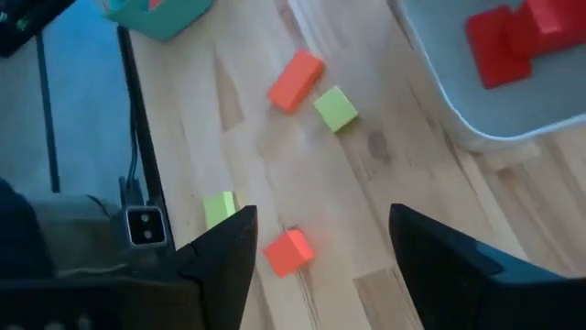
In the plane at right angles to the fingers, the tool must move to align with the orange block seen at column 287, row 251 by 0.8 inches left and 4.1 inches down.
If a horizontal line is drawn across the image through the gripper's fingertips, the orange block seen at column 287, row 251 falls below it.
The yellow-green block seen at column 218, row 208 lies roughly 8.6 inches from the fingertips.
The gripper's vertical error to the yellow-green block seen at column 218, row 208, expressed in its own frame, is 3.6 inches down.
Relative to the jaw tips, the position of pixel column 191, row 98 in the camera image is higher.
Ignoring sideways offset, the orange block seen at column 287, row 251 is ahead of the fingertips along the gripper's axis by 4.7 inches.
